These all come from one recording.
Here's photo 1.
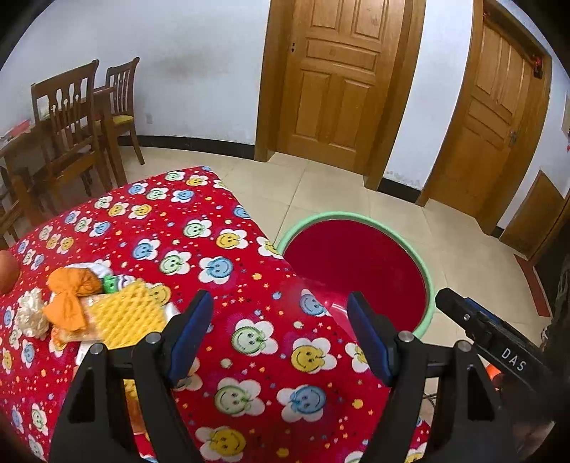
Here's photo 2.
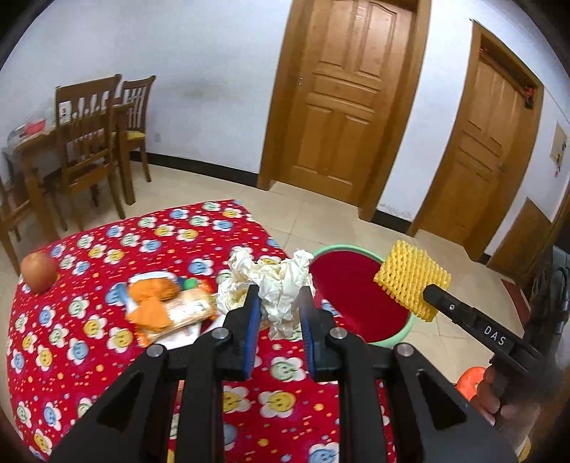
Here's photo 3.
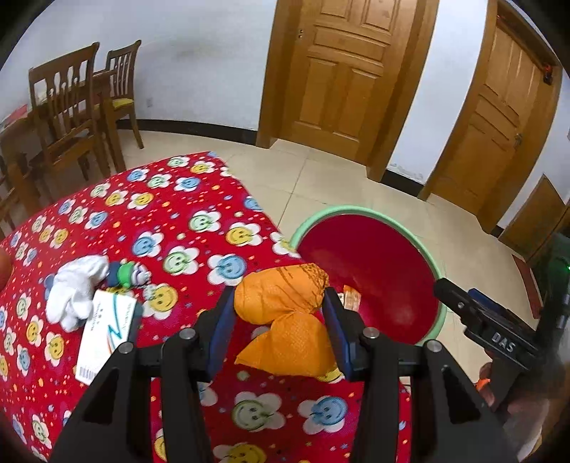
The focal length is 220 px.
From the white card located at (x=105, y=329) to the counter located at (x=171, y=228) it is 13.9cm.
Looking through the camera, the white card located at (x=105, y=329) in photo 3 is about 12.3cm away.
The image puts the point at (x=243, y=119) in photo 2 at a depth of 150.6cm.
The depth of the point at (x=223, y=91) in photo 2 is 139.3cm.
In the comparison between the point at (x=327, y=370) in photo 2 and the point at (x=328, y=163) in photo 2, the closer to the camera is the point at (x=327, y=370) in photo 2.
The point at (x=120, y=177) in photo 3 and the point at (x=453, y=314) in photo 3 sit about 136.6cm from each other.
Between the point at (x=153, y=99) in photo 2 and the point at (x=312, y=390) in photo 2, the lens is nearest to the point at (x=312, y=390) in photo 2.
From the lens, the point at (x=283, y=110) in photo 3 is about 154.6cm away.
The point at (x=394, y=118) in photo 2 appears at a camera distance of 129.7cm.
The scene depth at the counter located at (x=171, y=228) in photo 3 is 23.1cm.
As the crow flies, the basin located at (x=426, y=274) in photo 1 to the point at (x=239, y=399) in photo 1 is 29.8cm.
